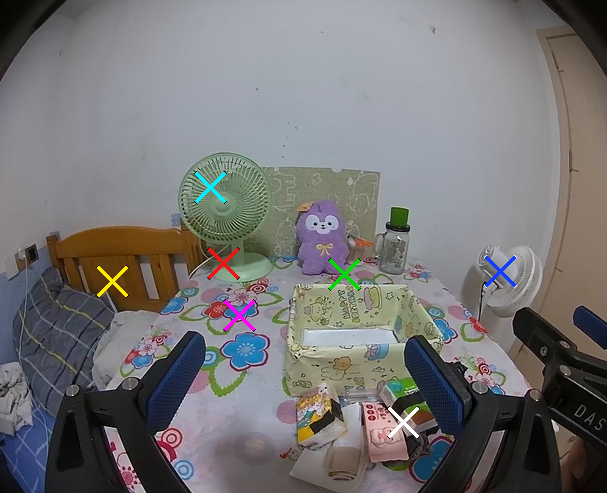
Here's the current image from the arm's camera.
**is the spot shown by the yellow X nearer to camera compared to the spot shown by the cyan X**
no

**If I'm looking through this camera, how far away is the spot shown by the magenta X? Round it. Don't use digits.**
forty-five centimetres

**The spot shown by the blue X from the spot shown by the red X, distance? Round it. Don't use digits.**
ninety centimetres

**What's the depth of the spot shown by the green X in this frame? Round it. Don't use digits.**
sixty-four centimetres

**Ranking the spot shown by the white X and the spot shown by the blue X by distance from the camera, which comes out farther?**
the spot shown by the blue X

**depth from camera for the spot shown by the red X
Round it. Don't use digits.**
sixty-five centimetres

